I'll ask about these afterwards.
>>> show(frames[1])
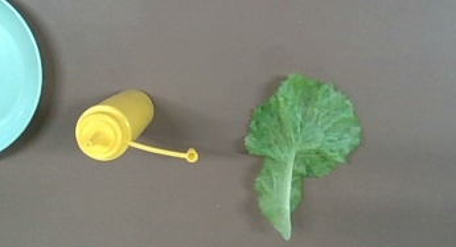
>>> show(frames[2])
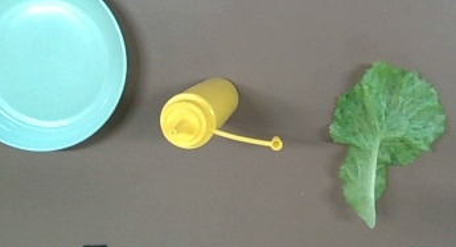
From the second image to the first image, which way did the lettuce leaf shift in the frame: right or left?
left
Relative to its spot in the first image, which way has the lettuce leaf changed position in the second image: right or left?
right
